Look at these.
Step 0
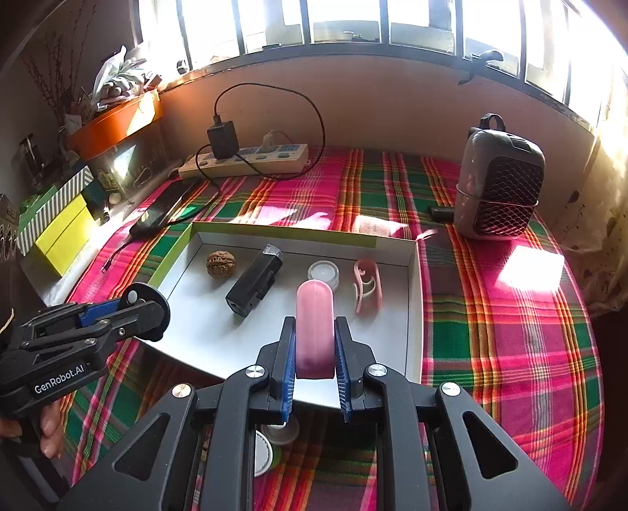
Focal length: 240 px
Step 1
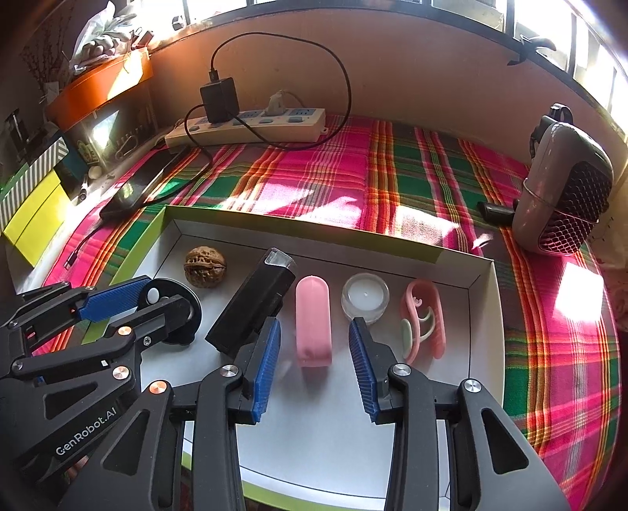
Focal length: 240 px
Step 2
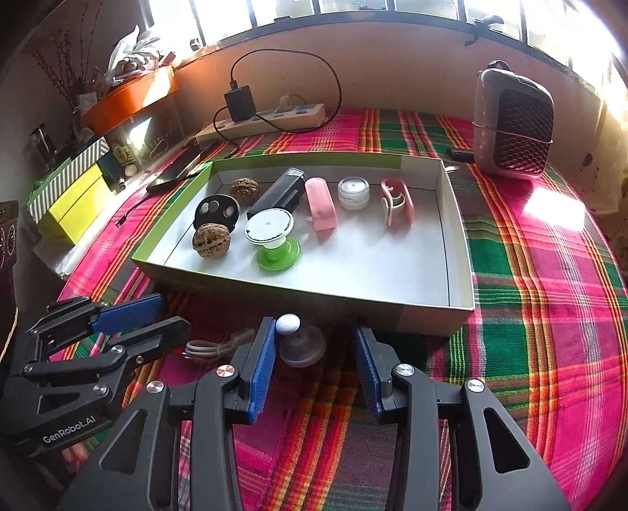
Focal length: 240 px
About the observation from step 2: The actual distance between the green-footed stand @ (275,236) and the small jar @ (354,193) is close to 8.0 cm.
